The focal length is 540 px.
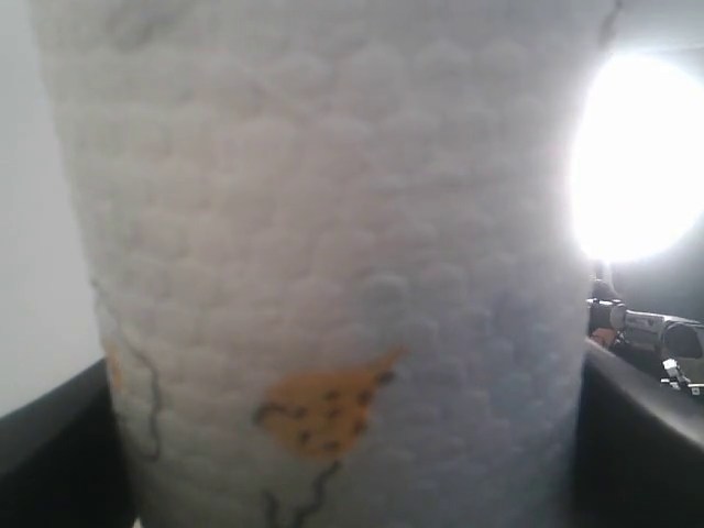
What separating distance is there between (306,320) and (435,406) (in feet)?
0.064

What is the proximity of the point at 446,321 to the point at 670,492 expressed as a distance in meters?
0.036

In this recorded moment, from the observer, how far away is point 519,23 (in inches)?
2.22

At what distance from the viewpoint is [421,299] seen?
0.202 feet

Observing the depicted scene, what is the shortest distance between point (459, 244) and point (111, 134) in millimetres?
40

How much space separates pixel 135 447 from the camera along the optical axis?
0.249 feet

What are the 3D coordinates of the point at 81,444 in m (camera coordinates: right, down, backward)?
(-0.036, 0.027, -0.072)

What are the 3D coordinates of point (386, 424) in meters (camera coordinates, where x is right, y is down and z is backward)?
(0.004, 0.022, -0.065)

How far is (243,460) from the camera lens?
6.5cm

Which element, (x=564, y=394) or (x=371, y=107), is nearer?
(x=371, y=107)

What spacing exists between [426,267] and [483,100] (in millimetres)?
19

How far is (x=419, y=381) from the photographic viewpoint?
0.065 m

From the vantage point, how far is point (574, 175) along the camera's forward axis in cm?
6.7

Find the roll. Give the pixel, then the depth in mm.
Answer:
(330, 220), 58 mm

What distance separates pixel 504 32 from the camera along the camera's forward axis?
5.6cm

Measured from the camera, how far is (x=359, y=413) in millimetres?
64
